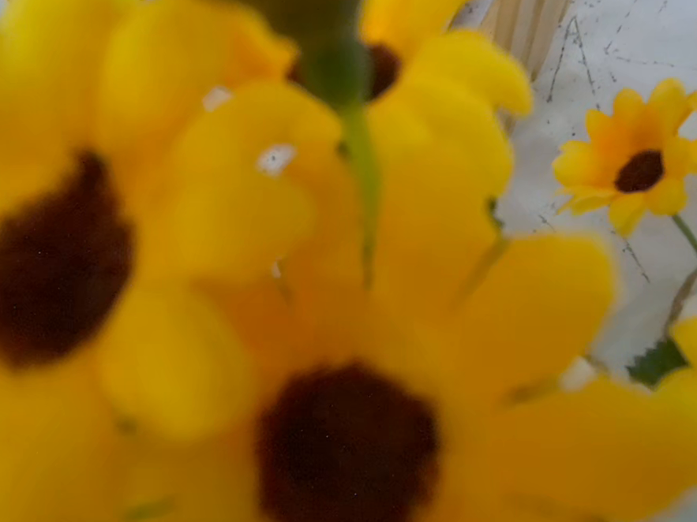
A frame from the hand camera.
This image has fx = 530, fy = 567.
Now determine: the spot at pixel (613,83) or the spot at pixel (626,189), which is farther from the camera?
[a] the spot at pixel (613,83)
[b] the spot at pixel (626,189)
a
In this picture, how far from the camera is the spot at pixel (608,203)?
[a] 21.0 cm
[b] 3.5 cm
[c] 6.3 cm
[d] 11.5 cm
d
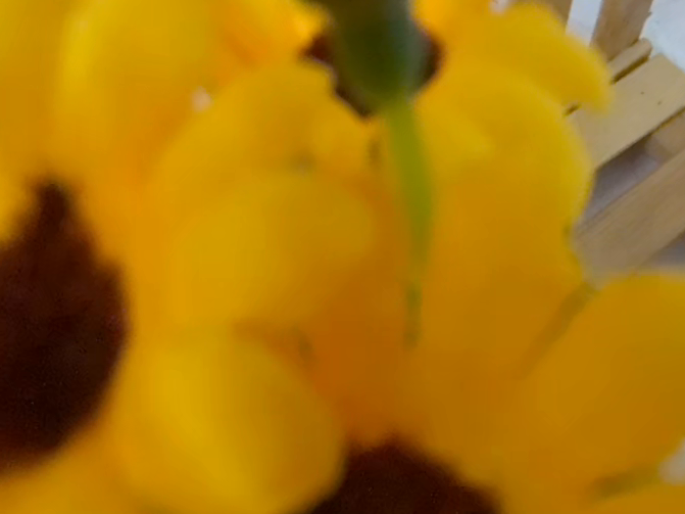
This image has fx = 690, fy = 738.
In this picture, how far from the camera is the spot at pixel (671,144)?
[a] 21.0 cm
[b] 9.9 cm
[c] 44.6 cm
a
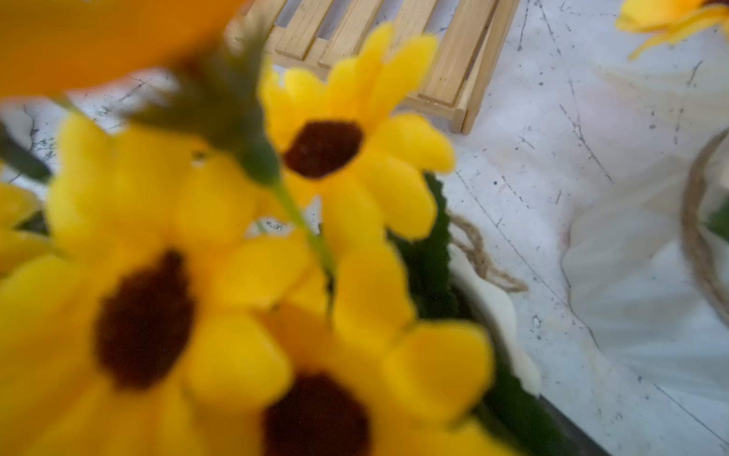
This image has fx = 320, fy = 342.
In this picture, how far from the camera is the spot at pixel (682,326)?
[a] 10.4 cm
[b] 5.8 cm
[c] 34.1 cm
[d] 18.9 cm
a
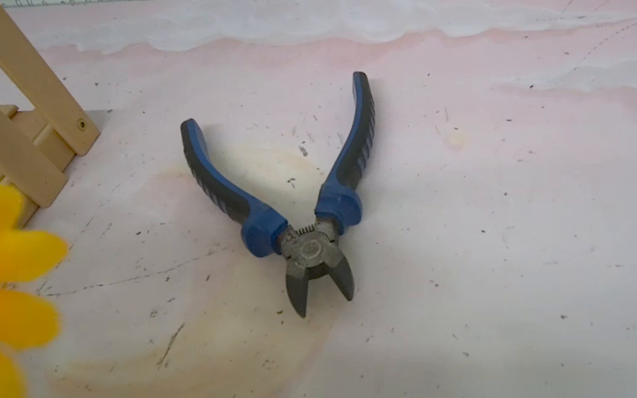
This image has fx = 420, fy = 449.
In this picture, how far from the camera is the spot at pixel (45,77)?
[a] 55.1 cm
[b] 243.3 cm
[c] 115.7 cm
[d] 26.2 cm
d
